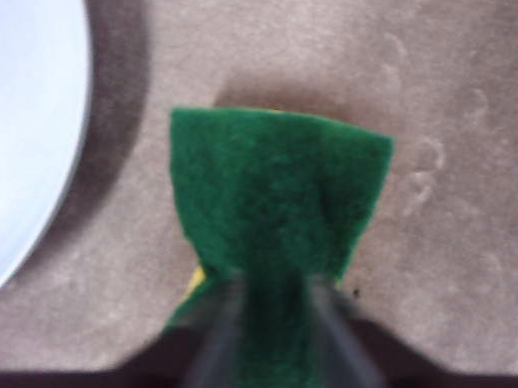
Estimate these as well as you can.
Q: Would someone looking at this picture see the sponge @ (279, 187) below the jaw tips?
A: No.
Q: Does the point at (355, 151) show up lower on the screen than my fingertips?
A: No.
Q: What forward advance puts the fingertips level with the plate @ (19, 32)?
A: The plate is 0.056 meters ahead.
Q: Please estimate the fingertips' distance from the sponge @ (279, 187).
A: That's about 0.029 meters.
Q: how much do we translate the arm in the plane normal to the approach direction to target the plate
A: 0.090 meters left and 0.068 meters up in the gripper frame.
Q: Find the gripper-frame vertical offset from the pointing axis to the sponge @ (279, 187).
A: The up/down offset of the sponge @ (279, 187) from the tool axis, in gripper coordinates, is 0.028 meters up.
